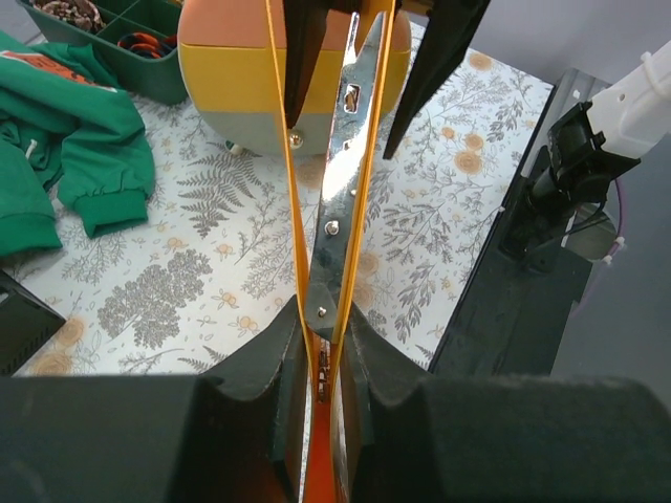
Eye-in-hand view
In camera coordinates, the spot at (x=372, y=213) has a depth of 52 cm.
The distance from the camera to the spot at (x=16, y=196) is 43 cm.
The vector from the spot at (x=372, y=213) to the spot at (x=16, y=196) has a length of 40 cm.
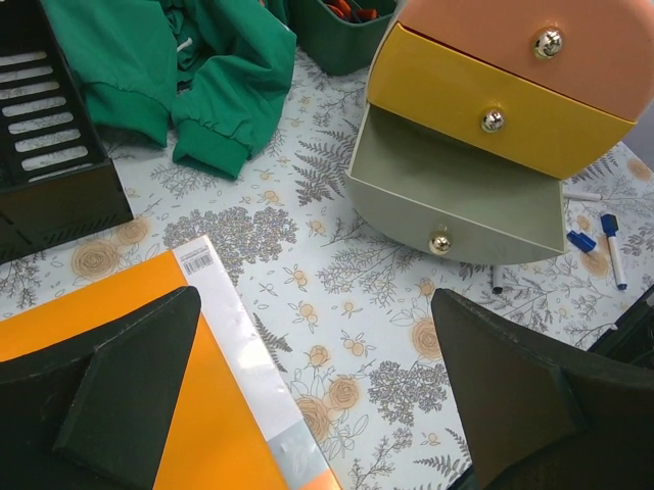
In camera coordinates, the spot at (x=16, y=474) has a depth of 6 cm.
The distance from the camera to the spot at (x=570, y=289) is 47 cm.
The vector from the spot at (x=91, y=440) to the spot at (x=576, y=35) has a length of 37 cm.
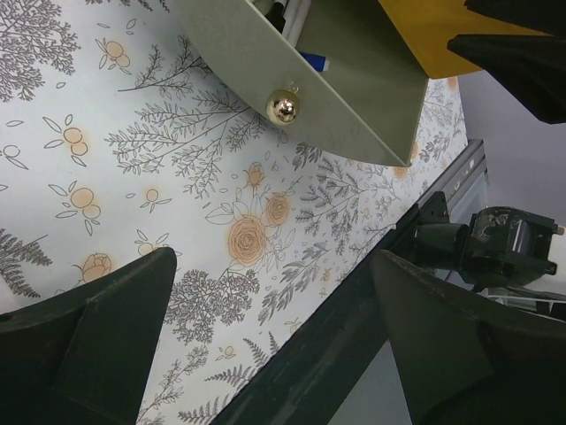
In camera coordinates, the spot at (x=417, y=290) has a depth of 10 cm.
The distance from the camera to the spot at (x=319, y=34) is 30 cm.
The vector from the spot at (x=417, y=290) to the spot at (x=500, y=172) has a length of 66 cm.
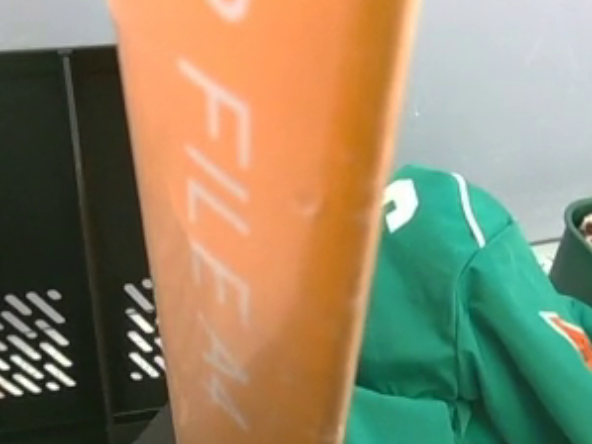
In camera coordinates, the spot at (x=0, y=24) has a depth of 41 cm.
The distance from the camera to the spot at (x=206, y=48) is 5 cm.
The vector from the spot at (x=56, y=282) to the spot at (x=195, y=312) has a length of 35 cm.
